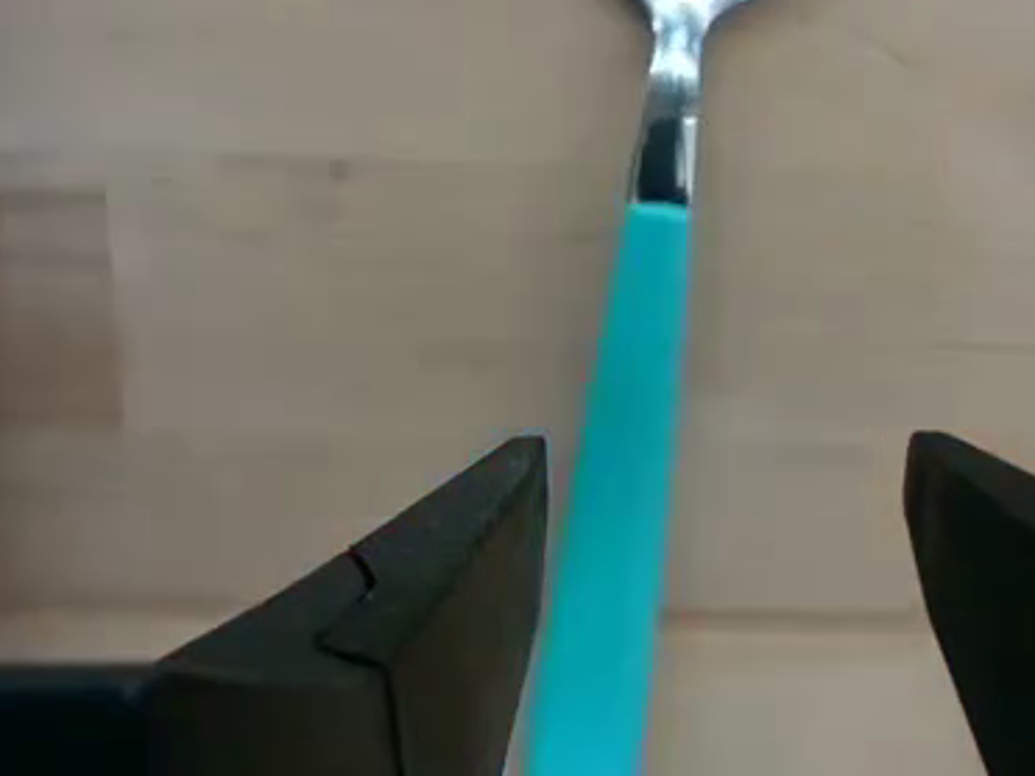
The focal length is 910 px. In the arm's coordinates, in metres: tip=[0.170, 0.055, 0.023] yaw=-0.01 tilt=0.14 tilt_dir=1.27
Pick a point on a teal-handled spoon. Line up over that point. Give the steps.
Teal-handled spoon: pixel (637, 361)
Going straight down, the gripper lands at: (698, 364)
Gap right in the image ~ -0.011 m
Gap up in the image ~ 0.003 m
Image right, in the arm's axes = (cos(yaw), sin(yaw)) = (cos(-0.01), sin(-0.01)) = (1.000, -0.010)
Image up, in the arm's axes = (-sin(yaw), cos(yaw)) = (0.010, 1.000)
Move = gap right * image right + gap up * image up = -0.011 * (1.000, -0.010) + 0.003 * (0.010, 1.000) = (-0.011, 0.003) m
New position = tip + move = (0.170, 0.055) + (-0.011, 0.003) = (0.159, 0.058) m
Length of the move = sqrt((-0.011)**2 + 0.003**2) = 0.011 m
Lined up already (within 0.02 m)? 0.011 < 0.02, so yes
